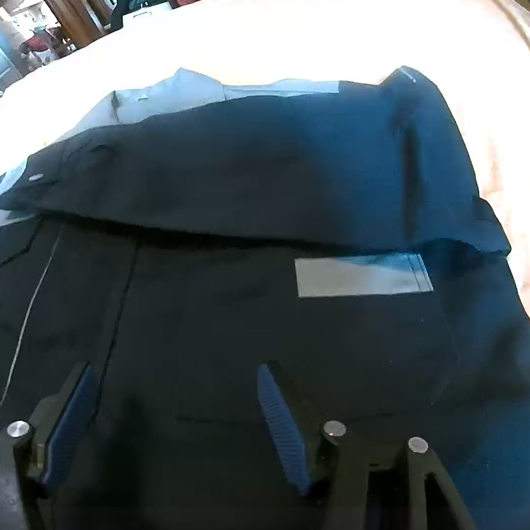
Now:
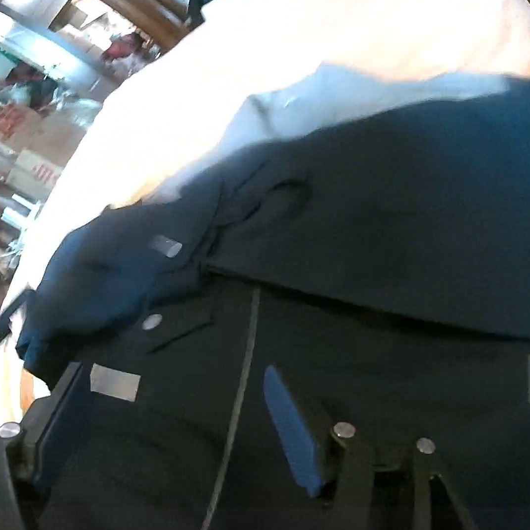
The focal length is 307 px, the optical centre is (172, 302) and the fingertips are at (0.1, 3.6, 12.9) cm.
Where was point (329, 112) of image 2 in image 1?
[172, 104]
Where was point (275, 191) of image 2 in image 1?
[91, 153]
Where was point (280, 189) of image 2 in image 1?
[94, 152]
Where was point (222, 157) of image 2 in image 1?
[70, 136]
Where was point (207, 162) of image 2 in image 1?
[60, 139]
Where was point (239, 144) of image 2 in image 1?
[88, 126]
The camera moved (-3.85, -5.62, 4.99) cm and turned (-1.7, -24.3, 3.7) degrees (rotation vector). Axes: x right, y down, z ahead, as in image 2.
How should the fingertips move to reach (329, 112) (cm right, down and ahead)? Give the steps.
Same point in image 1: (172, 104)
Lens distortion: too large to triangulate
Estimated depth ~ 19.2 cm
Right of the camera ~ 12.9 cm
Down from the camera ~ -15.6 cm
Offset = (right, down, depth) - fingertips = (12.9, -15.6, 19.2) - (0.1, 3.6, 12.9) = (12.8, -19.2, 6.3) cm
Between the fingers? no
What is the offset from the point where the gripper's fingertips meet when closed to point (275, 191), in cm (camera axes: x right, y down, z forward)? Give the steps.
Same point in image 1: (91, 153)
Lens distortion: too large to triangulate
Estimated depth ~ 18.3 cm
Right of the camera ~ 6.7 cm
Down from the camera ~ -7.2 cm
Offset = (right, down, depth) - fingertips = (6.7, -7.2, 18.3) - (0.1, 3.6, 12.9) = (6.6, -10.8, 5.4) cm
Between the fingers? no
